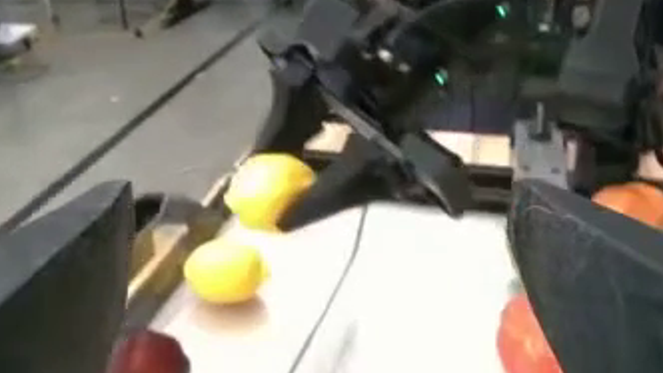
What is the distance between the camera and the yellow lemon at (x=270, y=180)? Measure in cm. Number only.

40.6

Give your best guess for how wide the yellow lemon at (x=270, y=180) is. Measure in cm. Number only.

4.2

